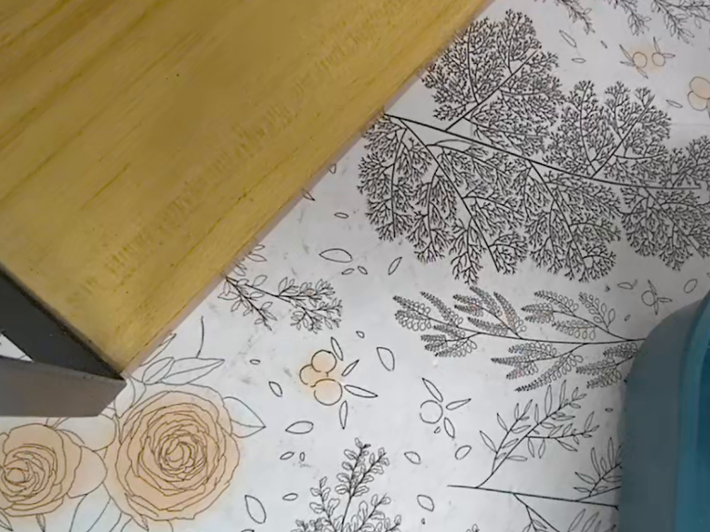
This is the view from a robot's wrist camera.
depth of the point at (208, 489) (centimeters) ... 21
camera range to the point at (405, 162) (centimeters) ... 24
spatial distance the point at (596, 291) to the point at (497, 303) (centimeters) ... 4
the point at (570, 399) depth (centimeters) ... 22
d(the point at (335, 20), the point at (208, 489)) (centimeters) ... 16
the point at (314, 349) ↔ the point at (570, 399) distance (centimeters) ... 10
